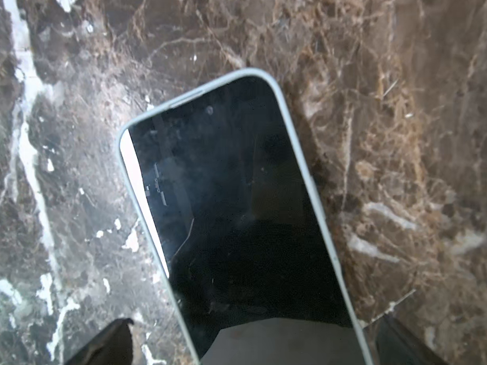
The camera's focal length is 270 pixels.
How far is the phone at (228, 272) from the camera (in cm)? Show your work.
True size ≈ 7.2 cm
Edge pixels: (171, 293), (330, 235)
Size in pixels = √((330 − 171)² + (293 − 235)²) = 169 px
Distance from the camera = focal length × true size ÷ size in pixels = 270 × 7.2 ÷ 169 = 11.5 cm
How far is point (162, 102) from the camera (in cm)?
12.1
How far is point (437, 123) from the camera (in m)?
0.112
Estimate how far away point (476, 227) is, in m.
0.115
